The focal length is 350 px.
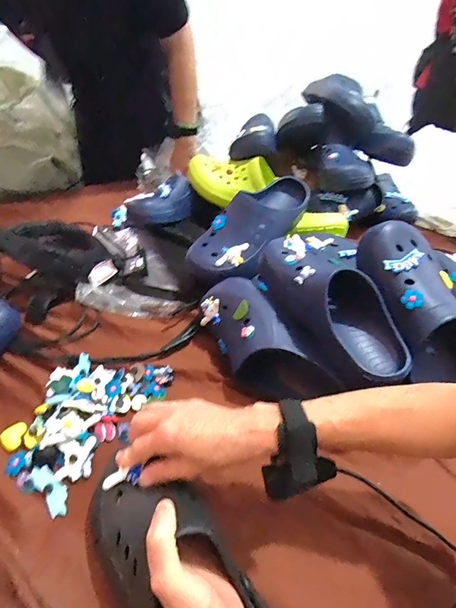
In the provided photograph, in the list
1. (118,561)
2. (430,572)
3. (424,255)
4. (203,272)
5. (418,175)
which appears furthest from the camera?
(418,175)

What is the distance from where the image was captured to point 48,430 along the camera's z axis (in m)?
0.428

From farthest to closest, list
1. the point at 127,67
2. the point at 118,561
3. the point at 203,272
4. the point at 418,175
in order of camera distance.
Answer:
the point at 418,175 > the point at 127,67 > the point at 203,272 > the point at 118,561

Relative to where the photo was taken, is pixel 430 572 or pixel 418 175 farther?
pixel 418 175

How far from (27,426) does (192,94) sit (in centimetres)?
83.9

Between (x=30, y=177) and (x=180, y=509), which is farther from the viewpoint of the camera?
(x=30, y=177)

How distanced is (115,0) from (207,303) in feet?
2.461

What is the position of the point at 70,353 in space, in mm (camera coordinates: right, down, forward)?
(-249, 77, 553)

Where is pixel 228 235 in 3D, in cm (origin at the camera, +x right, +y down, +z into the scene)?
(0.1, -11.9, 61.0)

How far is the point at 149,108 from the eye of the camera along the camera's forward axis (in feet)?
3.212

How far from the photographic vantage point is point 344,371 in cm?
44.3

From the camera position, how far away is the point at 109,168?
1154 mm

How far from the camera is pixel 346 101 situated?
746mm

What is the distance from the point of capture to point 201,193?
0.800 metres

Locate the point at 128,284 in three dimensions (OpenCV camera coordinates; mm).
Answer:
(-189, -36, 664)

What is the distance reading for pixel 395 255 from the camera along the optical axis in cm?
47.2

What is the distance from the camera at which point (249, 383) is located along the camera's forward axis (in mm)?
533

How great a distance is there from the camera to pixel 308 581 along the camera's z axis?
35.7 cm

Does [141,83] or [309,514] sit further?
[141,83]

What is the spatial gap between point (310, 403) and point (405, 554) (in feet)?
0.668

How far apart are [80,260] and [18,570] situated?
1.413ft

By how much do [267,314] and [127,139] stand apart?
85.7cm

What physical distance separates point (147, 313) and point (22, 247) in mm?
228
